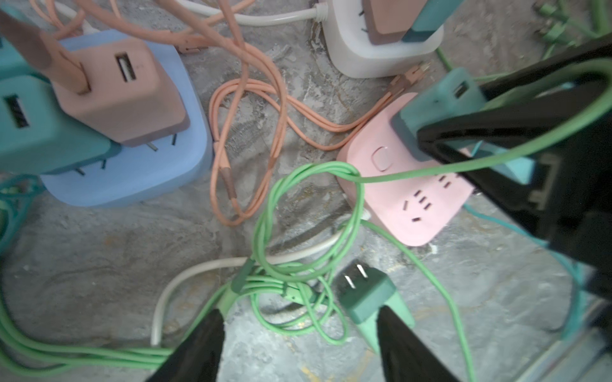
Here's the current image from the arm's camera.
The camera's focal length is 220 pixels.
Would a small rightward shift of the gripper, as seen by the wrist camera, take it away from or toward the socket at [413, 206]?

toward

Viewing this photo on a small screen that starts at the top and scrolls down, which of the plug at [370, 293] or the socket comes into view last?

the plug

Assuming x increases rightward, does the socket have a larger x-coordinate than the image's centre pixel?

yes

